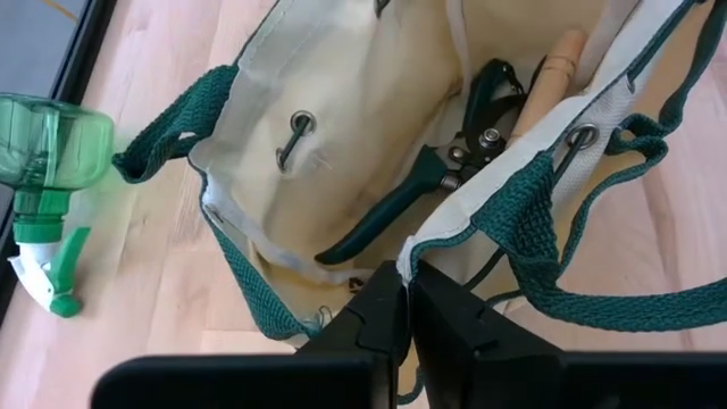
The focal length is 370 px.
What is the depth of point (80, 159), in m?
0.303
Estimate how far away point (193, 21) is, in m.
0.381
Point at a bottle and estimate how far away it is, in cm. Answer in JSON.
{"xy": [47, 181], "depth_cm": 29.0}
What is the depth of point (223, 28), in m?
0.362
